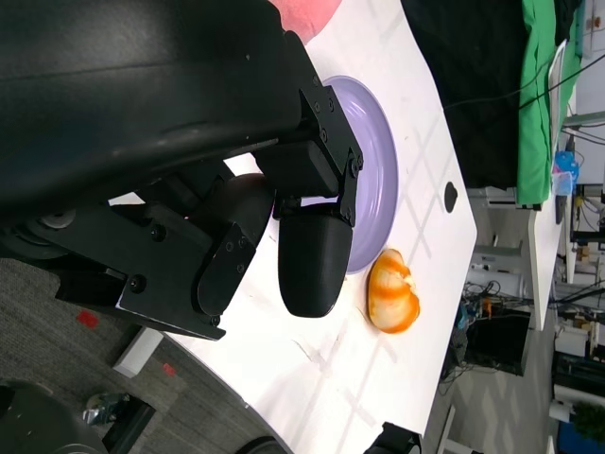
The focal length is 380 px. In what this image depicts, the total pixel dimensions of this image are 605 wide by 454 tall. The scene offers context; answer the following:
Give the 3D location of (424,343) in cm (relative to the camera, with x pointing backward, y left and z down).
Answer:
(-64.3, -20.2, 20.1)

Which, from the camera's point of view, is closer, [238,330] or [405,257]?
[238,330]

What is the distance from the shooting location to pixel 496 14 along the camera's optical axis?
779 mm

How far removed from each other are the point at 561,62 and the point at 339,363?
1051 millimetres

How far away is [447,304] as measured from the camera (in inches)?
28.55

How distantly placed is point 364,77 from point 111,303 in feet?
1.535

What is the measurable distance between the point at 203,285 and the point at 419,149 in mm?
563

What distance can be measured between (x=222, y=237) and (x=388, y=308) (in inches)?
15.43

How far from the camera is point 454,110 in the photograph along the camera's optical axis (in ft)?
3.071

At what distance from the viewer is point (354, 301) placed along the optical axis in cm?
46.0

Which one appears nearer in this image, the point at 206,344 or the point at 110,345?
the point at 206,344

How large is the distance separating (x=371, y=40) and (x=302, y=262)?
0.470m

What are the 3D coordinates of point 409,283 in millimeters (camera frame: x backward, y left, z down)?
(-493, -134, 74)

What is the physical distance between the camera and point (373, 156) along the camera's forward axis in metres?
0.470

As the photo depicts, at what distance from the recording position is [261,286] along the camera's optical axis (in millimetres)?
339

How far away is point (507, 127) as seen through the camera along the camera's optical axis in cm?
90.6

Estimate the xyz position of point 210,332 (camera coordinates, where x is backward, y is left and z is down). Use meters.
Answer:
(-0.101, 0.026, 0.028)

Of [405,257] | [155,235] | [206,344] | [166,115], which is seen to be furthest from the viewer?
[405,257]

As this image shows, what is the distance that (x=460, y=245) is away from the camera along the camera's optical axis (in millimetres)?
778

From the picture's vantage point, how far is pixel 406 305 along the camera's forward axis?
0.470 m

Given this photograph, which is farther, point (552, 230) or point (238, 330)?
point (552, 230)

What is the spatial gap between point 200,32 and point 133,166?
0.030m

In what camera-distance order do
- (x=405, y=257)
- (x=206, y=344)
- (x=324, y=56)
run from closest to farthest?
(x=206, y=344) < (x=324, y=56) < (x=405, y=257)
